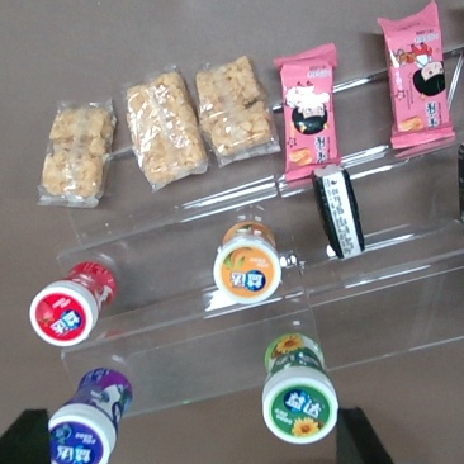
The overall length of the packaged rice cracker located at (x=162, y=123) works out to 11.0 cm.
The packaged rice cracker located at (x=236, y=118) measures 7.1 cm across.
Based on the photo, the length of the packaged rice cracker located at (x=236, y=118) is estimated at 10.0 cm.
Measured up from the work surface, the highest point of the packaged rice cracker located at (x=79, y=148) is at 5.8 cm.
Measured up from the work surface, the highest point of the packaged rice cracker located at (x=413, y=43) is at 6.8 cm.
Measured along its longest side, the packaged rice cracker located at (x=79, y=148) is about 11.0 cm.
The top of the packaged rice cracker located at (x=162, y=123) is 5.6 cm above the work surface.
